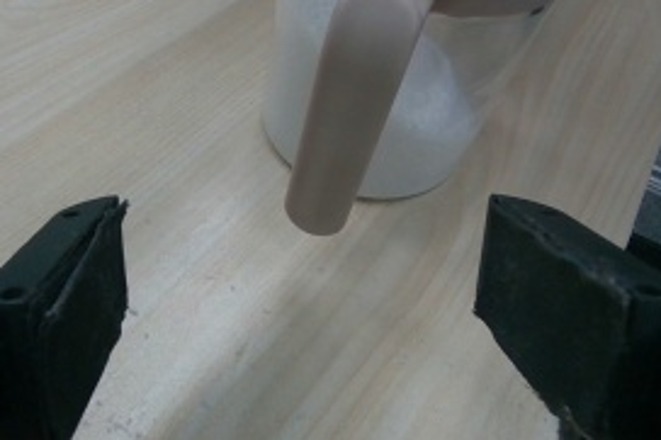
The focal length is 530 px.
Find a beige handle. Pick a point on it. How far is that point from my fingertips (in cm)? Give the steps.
Where the fingertips would meet: at (307, 224), depth ≈ 11.4 cm
Beige handle: at (382, 8), depth ≈ 10.5 cm
Ahead = object depth - fingertip depth = 10.5 - 11.4 = -0.9 cm
Right of the fingertips ≈ 1.4 cm
Down from the fingertips ≈ -4.4 cm
Straight-line distance = √(ahead² + right² + down²) = √((-0.9)² + 1.4² + (-4.4)²) = 4.7 cm
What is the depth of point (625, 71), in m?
0.253
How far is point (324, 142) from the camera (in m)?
0.125
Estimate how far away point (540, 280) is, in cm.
8.1
